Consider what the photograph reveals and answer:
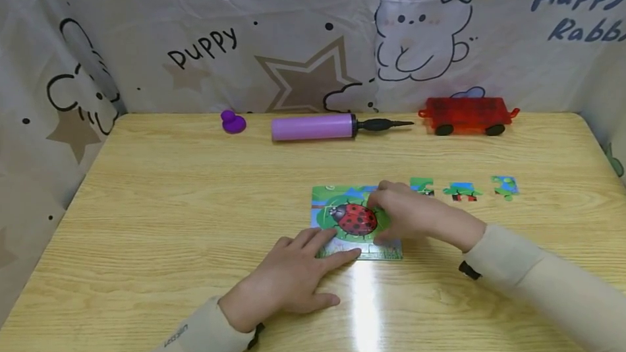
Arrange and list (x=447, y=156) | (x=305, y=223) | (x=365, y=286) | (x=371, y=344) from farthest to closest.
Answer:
(x=447, y=156) > (x=305, y=223) > (x=365, y=286) > (x=371, y=344)

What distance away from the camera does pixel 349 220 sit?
548 mm

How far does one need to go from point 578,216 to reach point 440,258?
259 mm

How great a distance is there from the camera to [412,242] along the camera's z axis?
520 millimetres

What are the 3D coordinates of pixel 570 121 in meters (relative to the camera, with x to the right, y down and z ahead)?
(0.531, -0.125, 0.647)

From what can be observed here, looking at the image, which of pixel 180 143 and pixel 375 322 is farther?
pixel 180 143

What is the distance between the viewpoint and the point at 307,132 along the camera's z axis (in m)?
0.634

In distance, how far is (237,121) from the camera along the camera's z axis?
684 mm

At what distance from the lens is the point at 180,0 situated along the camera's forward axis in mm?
528

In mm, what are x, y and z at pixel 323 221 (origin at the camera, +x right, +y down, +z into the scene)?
(18, 86, 551)

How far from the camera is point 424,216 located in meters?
0.421

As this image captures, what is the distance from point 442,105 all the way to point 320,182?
30.3 cm

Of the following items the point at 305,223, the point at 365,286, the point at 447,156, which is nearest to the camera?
the point at 365,286

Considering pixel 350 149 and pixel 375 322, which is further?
pixel 350 149

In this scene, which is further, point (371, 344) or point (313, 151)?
point (313, 151)

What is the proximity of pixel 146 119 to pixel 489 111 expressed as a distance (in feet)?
2.373

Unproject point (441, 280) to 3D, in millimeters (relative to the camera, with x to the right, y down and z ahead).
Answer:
(195, 176, 482)

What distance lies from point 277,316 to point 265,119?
0.443 metres

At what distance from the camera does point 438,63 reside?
1.901ft

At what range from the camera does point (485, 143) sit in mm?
632

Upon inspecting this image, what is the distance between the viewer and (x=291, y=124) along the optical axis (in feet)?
2.056

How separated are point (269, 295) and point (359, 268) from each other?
0.576 feet

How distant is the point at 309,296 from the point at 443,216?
0.675 feet
